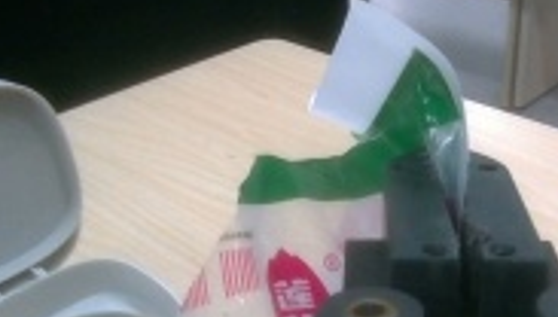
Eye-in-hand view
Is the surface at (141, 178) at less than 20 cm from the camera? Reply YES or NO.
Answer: NO
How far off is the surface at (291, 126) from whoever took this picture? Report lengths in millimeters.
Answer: 587 mm
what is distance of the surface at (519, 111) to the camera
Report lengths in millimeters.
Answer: 1888 mm
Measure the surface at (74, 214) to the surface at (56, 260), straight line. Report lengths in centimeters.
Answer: 1.9 cm
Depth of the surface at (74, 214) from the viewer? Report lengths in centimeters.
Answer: 28.5 cm
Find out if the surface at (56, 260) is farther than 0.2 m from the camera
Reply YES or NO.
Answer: YES
